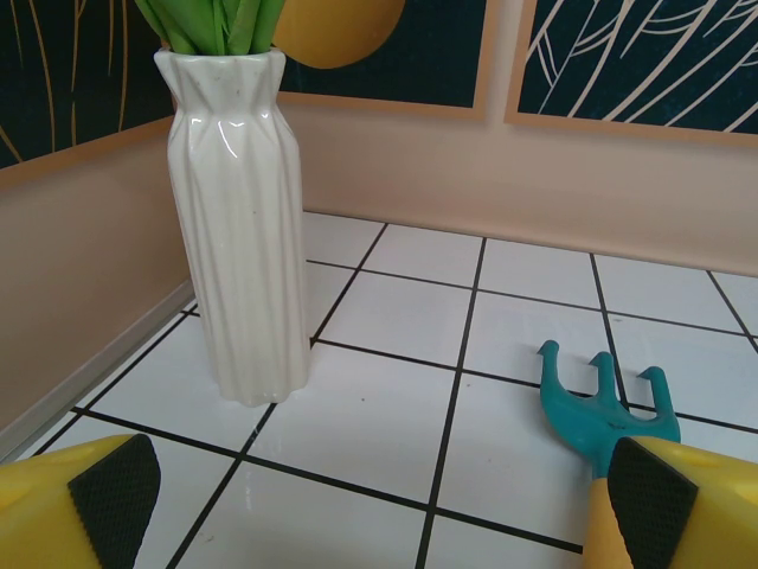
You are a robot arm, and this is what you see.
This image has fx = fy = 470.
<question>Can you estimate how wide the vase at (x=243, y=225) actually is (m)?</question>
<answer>Around 0.056 meters</answer>
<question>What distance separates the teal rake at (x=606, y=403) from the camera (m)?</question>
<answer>Around 0.249 meters</answer>
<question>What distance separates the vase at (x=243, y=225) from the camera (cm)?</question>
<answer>Around 20.7 centimeters</answer>
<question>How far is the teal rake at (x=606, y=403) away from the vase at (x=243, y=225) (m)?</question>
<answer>Around 0.207 meters</answer>
